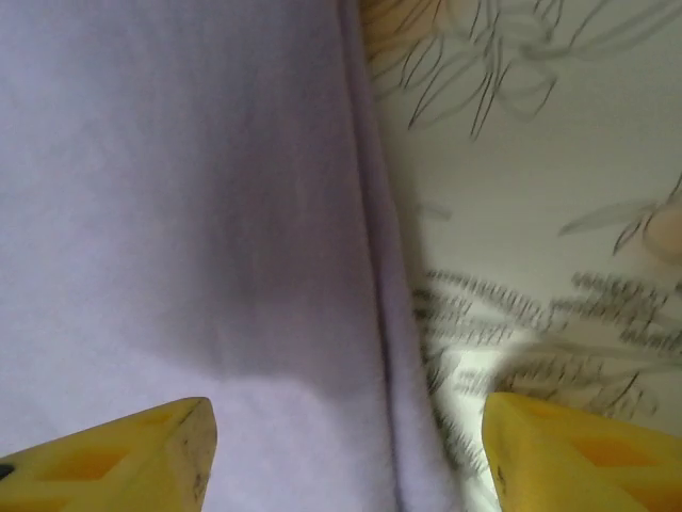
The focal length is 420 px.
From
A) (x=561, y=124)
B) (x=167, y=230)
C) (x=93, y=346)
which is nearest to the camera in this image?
(x=561, y=124)

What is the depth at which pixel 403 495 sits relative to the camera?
10.4 centimetres

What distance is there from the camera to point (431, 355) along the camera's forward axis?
0.319ft

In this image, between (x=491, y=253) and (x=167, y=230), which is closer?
(x=491, y=253)

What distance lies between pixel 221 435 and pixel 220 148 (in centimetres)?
8.7

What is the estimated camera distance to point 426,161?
84 mm

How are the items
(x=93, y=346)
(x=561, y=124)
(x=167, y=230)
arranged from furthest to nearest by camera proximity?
(x=93, y=346) → (x=167, y=230) → (x=561, y=124)

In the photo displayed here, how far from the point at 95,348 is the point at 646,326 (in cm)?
14.3

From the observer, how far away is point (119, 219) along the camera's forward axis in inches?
4.31

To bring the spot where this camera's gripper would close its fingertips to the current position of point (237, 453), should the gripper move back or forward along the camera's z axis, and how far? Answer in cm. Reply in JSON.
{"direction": "forward", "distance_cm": 3.5}

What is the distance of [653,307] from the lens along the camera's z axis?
7.4 cm

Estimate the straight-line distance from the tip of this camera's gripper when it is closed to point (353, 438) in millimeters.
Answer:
11

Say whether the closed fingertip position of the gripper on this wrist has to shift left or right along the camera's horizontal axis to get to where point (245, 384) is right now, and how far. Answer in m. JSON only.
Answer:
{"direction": "left", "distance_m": 0.027}

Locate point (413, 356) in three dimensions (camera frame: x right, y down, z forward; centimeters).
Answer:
(1.6, 2.3, 9.5)

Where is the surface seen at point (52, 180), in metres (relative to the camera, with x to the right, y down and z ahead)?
(-0.080, -0.021, 0.113)

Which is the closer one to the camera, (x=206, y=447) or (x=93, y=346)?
(x=206, y=447)

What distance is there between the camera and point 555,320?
82mm

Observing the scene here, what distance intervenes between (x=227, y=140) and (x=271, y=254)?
2.7 centimetres

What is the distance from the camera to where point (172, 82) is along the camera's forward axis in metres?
0.092

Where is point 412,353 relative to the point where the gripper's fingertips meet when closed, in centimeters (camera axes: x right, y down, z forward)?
(1.4, -1.3, 0.1)

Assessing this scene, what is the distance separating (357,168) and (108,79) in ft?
0.216

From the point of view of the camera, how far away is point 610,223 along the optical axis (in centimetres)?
7.3

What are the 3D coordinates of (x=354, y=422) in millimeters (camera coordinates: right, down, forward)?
(2, 40, 98)

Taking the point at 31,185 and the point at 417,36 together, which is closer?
the point at 417,36

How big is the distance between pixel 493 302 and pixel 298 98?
0.188ft

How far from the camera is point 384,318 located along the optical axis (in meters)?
0.091
